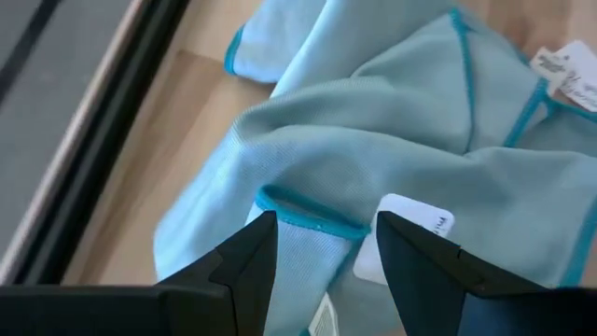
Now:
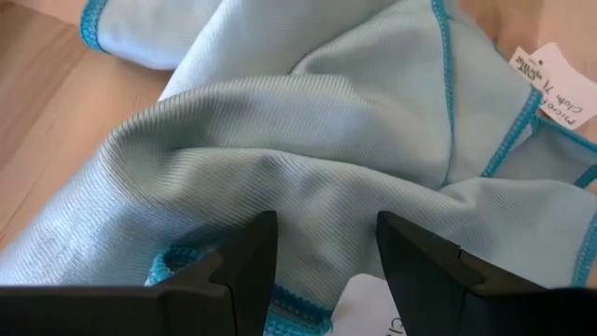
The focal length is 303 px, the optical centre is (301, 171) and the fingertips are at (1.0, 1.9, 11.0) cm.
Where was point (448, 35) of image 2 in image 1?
[466, 46]
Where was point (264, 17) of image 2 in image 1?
[333, 46]
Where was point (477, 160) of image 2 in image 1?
[495, 134]
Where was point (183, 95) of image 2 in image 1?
[281, 96]
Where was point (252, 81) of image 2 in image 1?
[324, 84]
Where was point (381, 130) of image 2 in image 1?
[412, 113]
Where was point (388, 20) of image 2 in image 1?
[420, 36]
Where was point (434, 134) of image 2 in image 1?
[456, 116]
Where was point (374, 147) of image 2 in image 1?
[407, 124]
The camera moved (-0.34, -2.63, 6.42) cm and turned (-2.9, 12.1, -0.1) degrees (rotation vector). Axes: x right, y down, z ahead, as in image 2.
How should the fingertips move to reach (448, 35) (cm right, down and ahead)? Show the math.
Same point in image 1: (466, 46)
Lens distortion: small
Corrected for the turn = (466, 46) rotated by (2.9, -12.1, 0.1) degrees = (393, 39)
Disparity in x = 393 - 448 = -55 px
Pixels from centre = 393 - 301 = 92 px
Depth = (focal length × move right - pixels from centre × move ahead) / disparity = (303 × (-0.34) - 92 × 6.42) / (-55) = (-103.02 - 590.64) / (-55) = -693.66 / (-55) = 12.6 cm
Right of the camera = (x - centre x) × depth / focal length = (448 - 301) × 12.6 / 303 = 6.1 cm
Down from the camera = (y - centre y) × depth / focal length = (35 - 171) × 12.6 / 303 = -5.7 cm
Offset = (right, down, depth) - fingertips = (6.1, -5.7, 12.6) - (1.0, 1.9, 11.0) = (5.1, -7.6, 1.6) cm
Between the fingers? no
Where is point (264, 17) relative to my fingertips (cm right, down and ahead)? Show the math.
Same point in image 1: (333, 46)
Lens distortion: small
Corrected for the turn = (333, 46) rotated by (2.9, -12.1, 0.1) degrees = (269, 28)
Disparity in y = 28 - 17 = 11 px
Pixels from centre = 28 - 171 = -143 px
Depth = (focal length × move down - pixels from centre × move ahead) / disparity = (303 × (-2.63) - (-143) × 6.42) / 11 = (-796.89 - (-918.06)) / 11 = 121.17 / 11 = 11.0 cm
Right of the camera = (x - centre x) × depth / focal length = (264 - 301) × 11.0 / 303 = -1.3 cm
Down from the camera = (y - centre y) × depth / focal length = (17 - 171) × 11.0 / 303 = -5.6 cm
Offset = (right, down, depth) - fingertips = (-1.3, -5.6, 11.0) - (1.0, 1.9, 11.0) = (-2.3, -7.5, 0.0) cm
Between the fingers? no
